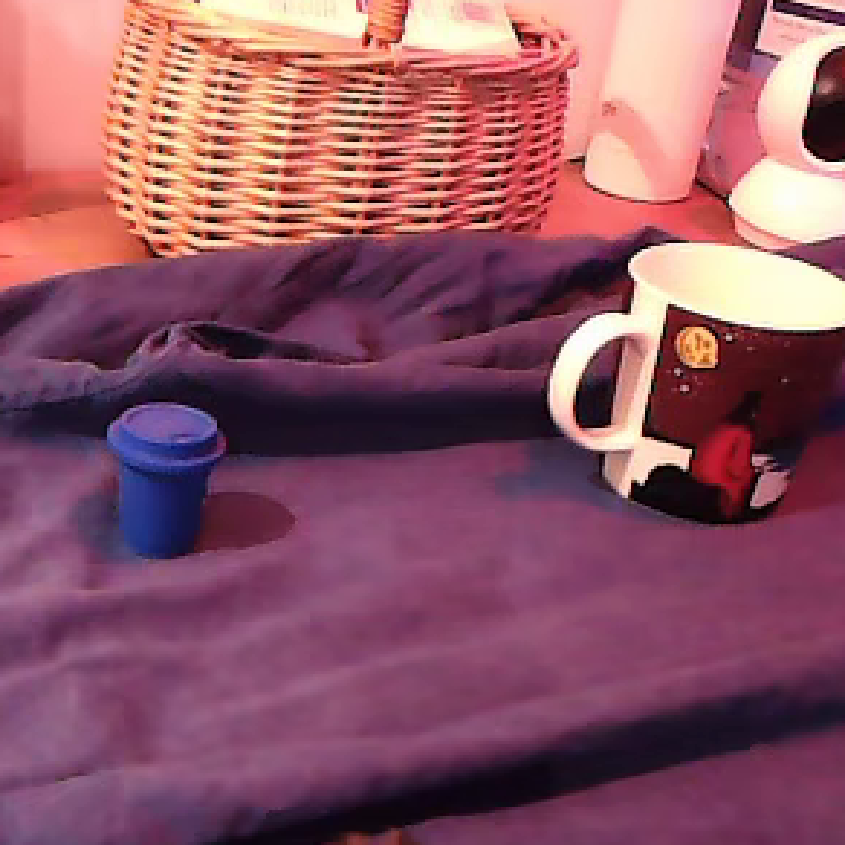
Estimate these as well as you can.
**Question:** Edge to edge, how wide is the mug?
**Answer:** Approx. 7.6 cm

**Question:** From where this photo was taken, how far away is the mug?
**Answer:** Approx. 37.8 cm

